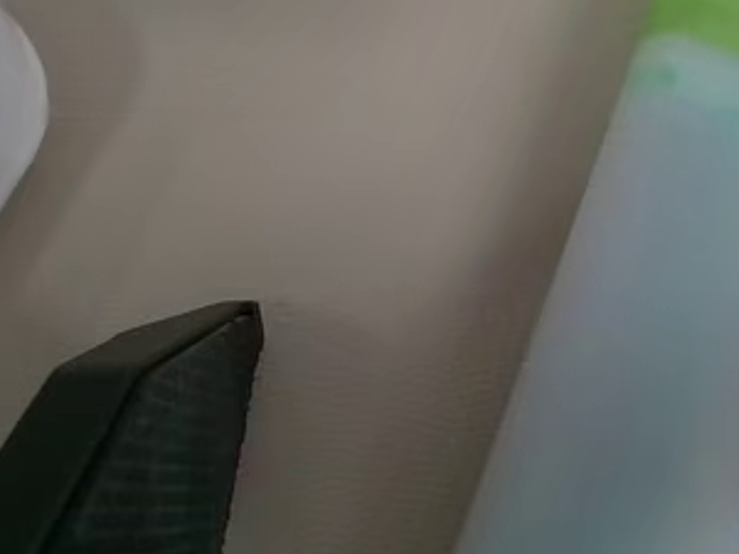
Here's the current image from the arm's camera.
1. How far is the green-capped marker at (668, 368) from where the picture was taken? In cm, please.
The green-capped marker at (668, 368) sits about 8.6 cm away.
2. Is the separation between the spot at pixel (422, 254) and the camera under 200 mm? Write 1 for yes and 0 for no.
1
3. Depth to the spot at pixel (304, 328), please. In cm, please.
The spot at pixel (304, 328) sits about 10.2 cm away.
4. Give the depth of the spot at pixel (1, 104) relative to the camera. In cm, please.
Around 10.0 cm.
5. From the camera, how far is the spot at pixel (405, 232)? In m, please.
The depth is 0.104 m.
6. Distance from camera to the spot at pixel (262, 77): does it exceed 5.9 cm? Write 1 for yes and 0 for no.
1
